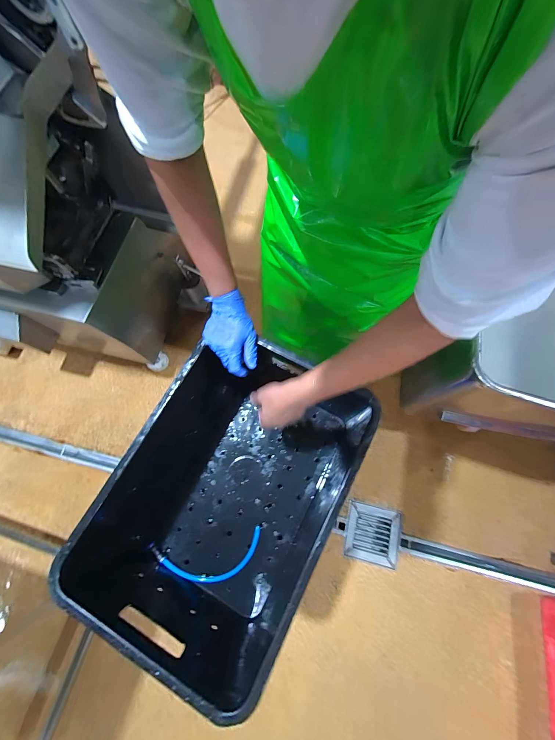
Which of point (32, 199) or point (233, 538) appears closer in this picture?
point (32, 199)

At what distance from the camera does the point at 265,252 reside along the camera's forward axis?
2.214ft

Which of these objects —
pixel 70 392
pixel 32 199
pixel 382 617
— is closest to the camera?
pixel 32 199

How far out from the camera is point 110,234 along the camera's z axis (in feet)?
3.013

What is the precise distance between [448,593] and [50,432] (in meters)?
1.654

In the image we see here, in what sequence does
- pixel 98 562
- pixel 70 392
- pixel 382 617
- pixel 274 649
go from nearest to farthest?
1. pixel 274 649
2. pixel 98 562
3. pixel 382 617
4. pixel 70 392

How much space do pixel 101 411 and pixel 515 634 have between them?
177.6 centimetres

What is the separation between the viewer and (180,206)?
396mm

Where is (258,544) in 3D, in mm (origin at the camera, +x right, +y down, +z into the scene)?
(-42, 391, 651)

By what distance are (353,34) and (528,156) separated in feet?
0.360

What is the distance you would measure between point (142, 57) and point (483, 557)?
1512mm

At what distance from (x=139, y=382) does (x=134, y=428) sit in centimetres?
19.9

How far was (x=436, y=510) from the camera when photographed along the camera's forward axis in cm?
109.2

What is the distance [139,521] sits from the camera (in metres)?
0.628

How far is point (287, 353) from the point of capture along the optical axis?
54.1cm

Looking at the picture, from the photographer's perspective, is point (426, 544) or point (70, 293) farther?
point (426, 544)

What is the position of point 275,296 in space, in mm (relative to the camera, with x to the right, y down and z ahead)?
(-5, -199, 776)

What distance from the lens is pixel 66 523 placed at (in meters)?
1.124

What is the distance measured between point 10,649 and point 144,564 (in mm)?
918

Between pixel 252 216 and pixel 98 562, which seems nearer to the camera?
pixel 98 562

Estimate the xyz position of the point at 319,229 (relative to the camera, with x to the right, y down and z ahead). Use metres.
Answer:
(0.074, -0.248, 0.506)

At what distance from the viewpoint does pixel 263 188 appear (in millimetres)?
1642

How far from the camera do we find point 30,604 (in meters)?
1.028
